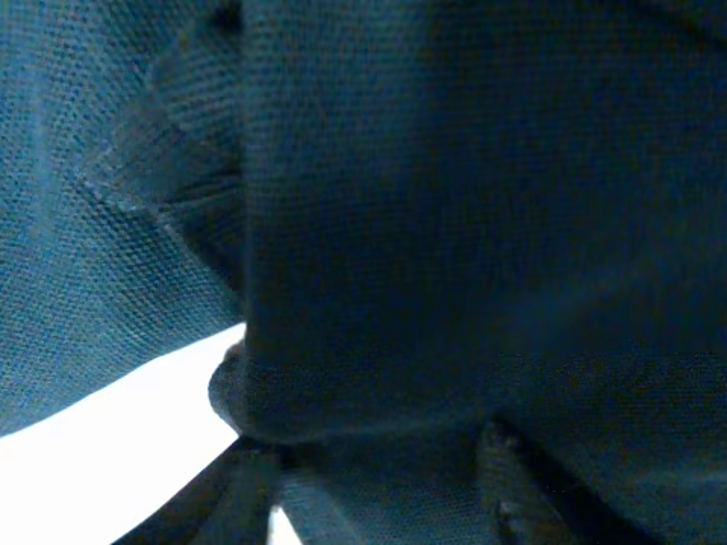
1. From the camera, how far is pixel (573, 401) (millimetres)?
about 91mm
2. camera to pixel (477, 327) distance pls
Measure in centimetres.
about 8.1cm
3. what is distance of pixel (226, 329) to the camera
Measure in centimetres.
about 8.2cm
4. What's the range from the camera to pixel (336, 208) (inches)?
about 2.6in
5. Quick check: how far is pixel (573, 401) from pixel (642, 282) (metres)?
about 0.026m
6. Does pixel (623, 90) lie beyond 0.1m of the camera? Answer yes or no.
no
